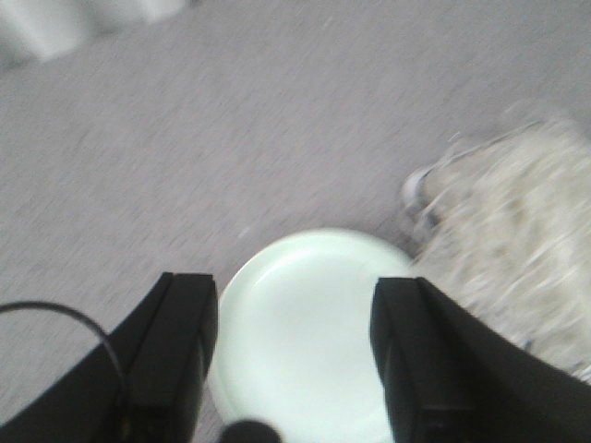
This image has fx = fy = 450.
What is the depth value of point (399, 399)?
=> about 8.7 centimetres
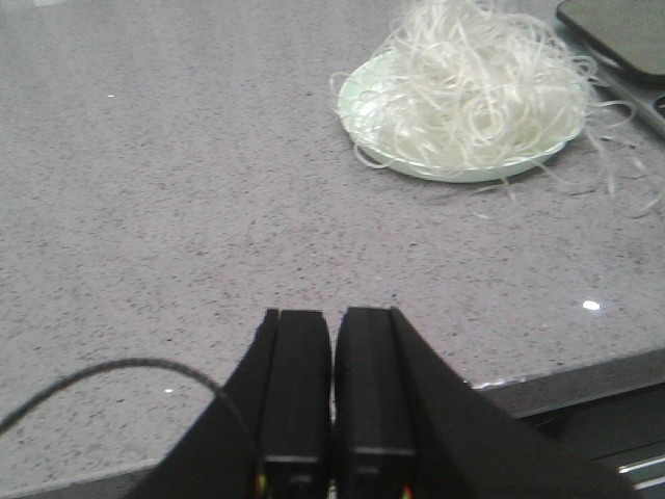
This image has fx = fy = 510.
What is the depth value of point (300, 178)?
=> about 38.9 centimetres
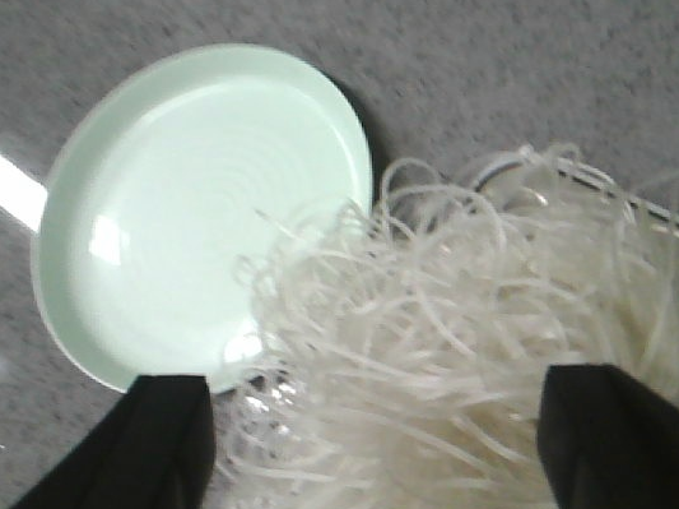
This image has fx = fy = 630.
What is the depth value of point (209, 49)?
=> about 33.5 centimetres
